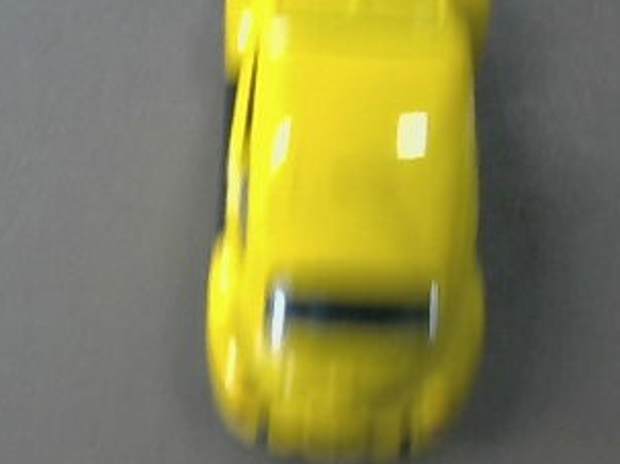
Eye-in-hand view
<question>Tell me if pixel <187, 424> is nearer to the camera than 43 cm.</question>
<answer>yep</answer>
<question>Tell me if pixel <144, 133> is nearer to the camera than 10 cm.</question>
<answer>nope</answer>
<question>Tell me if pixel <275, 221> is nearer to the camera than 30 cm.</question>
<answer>yep</answer>
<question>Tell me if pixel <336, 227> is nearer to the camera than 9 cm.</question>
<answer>nope</answer>
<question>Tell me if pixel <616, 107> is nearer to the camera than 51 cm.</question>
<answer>yep</answer>
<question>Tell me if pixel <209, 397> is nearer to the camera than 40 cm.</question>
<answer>yep</answer>
